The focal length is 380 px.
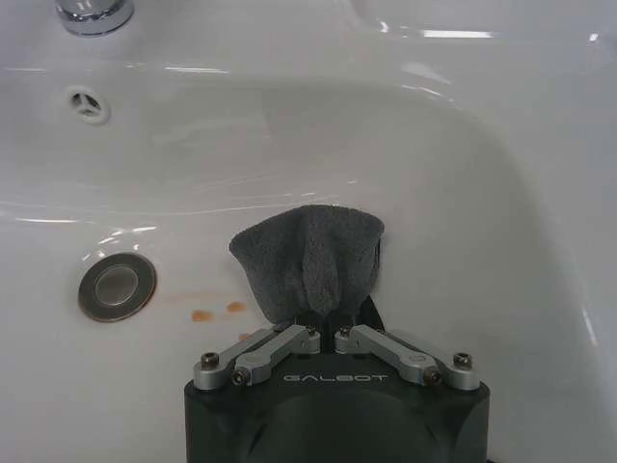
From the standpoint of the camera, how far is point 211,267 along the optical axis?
291mm

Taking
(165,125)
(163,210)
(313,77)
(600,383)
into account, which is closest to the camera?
(600,383)

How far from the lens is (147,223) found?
1.019 feet

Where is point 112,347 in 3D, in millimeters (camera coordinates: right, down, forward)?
(-140, 84, 274)

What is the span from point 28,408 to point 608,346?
1.099ft

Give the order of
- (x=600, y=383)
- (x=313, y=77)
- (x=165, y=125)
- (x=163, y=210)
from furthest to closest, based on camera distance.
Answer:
1. (x=163, y=210)
2. (x=165, y=125)
3. (x=313, y=77)
4. (x=600, y=383)

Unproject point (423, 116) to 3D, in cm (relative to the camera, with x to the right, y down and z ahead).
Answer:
(7.1, -7.0, 22.2)

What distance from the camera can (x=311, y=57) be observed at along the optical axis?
24.3 centimetres

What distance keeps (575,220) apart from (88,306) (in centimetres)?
32.2

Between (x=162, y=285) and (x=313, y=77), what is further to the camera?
(x=162, y=285)

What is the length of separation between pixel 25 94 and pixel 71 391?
207mm

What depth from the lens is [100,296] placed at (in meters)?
0.293

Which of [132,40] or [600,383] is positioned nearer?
[600,383]

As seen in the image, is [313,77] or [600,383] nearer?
[600,383]

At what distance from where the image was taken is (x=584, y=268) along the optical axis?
0.159m

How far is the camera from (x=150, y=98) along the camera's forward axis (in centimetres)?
25.4

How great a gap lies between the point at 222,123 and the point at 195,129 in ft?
0.068

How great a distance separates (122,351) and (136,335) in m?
0.014

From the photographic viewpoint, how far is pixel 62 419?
25.1cm

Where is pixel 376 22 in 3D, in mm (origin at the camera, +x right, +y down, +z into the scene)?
(50, -144, 255)

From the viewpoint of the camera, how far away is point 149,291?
0.291 meters

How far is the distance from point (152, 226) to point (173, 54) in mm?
135

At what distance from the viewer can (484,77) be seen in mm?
223
